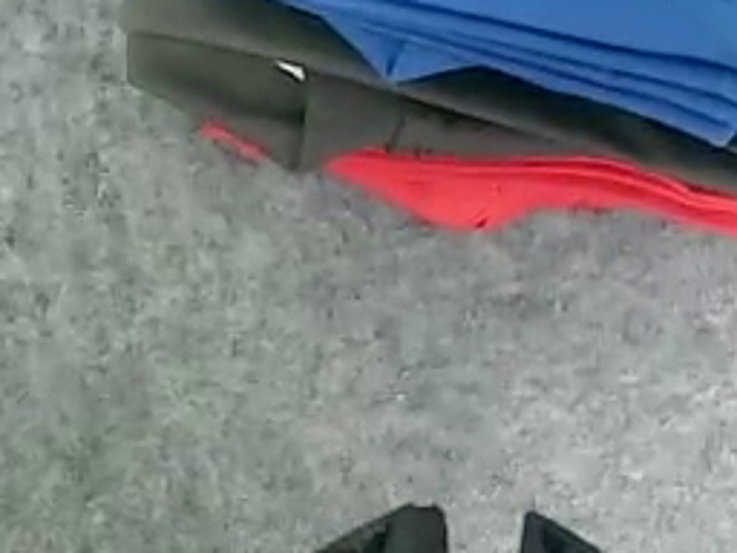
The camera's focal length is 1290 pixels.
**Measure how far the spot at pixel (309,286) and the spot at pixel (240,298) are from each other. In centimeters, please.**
Around 1.4 cm.

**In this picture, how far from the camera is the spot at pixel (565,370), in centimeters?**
That's 28.2 cm.

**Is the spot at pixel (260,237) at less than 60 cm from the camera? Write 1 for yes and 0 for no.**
1

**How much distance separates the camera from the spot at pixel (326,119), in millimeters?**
About 237 mm.

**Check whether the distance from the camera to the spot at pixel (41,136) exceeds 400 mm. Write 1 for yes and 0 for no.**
0

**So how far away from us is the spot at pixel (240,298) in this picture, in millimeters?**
It's 272 mm away.

